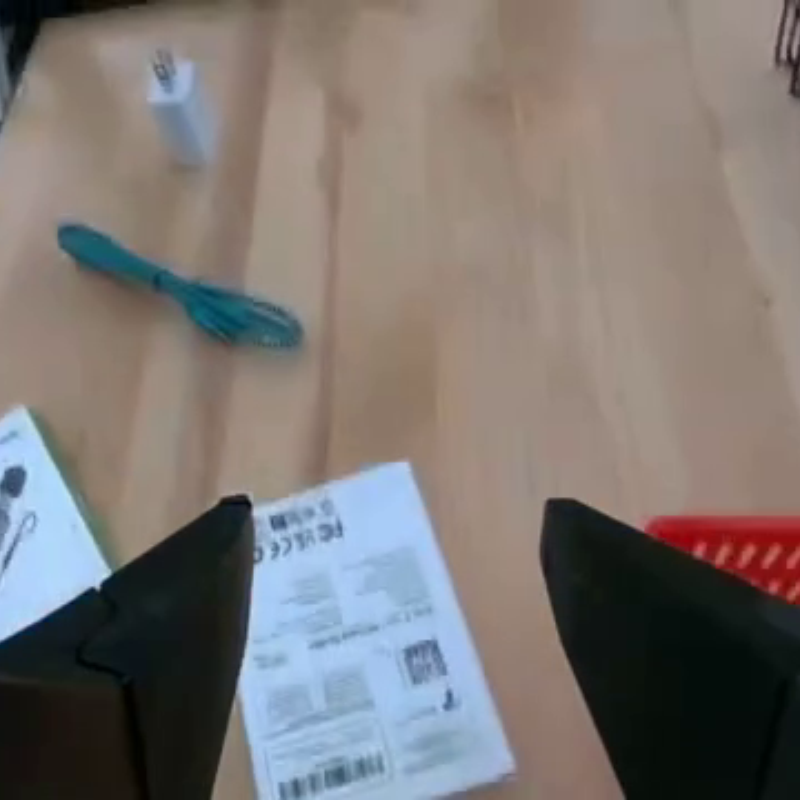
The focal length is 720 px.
From the image, the width of the white charger block is estimated at 1.3 inches.
